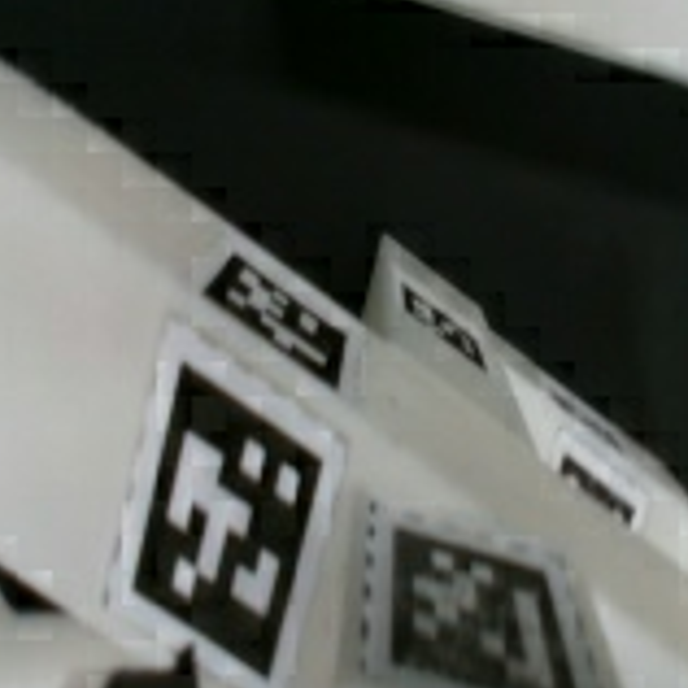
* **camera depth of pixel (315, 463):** 3.6 inches.
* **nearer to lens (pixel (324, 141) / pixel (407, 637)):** Pixel (407, 637).
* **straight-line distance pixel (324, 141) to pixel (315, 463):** 3.9 inches.
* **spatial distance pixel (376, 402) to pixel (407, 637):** 1.2 inches.
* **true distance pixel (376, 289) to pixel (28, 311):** 3.4 inches.
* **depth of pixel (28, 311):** 3.5 inches.
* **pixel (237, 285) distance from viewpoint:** 3.9 inches.
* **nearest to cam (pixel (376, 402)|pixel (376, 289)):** Pixel (376, 402).
